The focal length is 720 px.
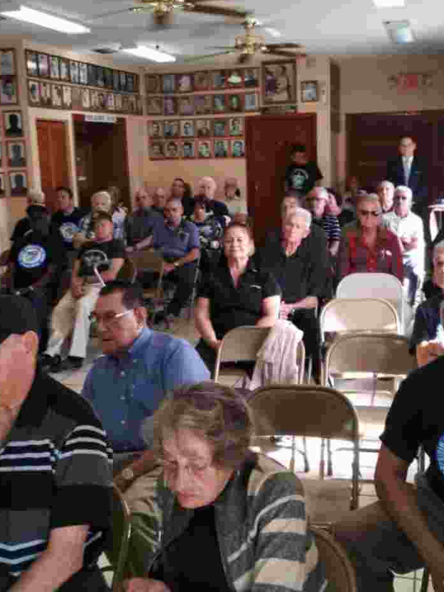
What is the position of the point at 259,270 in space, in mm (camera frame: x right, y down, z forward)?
(219, -149, 4169)

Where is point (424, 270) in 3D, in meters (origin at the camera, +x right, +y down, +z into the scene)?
(2.27, -0.29, 8.08)

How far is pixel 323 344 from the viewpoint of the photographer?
4.42 meters

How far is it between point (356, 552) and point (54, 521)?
0.90 meters

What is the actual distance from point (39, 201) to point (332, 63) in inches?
223

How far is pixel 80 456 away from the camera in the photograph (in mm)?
1690

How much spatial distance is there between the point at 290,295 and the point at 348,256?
83cm

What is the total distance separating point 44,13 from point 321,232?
371 cm

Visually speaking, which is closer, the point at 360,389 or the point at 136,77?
the point at 360,389

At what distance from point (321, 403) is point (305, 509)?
1.06 meters

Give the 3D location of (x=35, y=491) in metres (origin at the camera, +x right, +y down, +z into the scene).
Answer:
(-0.43, 0.45, 1.68)

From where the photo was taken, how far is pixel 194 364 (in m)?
2.69

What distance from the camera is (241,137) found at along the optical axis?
445 inches

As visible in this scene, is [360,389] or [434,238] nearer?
[360,389]

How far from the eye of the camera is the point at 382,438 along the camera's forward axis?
7.03ft

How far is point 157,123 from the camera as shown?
1158cm

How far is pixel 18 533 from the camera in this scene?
1.68m

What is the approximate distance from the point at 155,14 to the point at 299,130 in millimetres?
6159

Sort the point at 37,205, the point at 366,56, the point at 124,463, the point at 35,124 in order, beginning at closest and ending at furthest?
the point at 124,463, the point at 37,205, the point at 35,124, the point at 366,56

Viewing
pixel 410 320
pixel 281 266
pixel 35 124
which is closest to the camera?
pixel 281 266

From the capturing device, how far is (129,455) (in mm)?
2581

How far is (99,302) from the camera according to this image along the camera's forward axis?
2.70m

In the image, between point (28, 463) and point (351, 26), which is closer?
point (28, 463)
